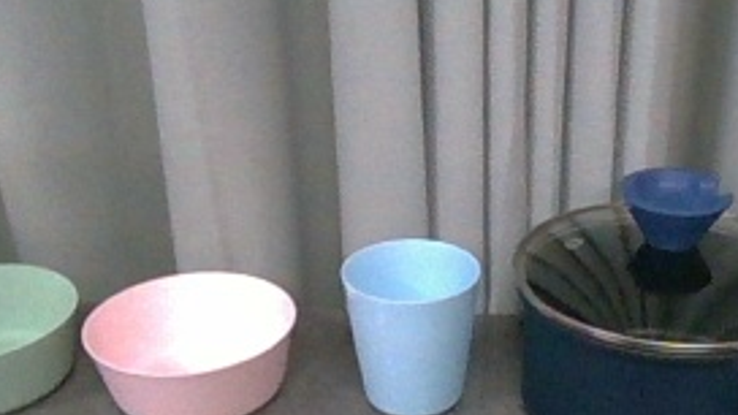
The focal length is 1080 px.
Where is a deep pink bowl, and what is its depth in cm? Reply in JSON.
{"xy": [158, 326], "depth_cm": 64.5}
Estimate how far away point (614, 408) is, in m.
0.543
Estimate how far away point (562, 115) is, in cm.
64.8
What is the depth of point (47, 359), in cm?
60.9
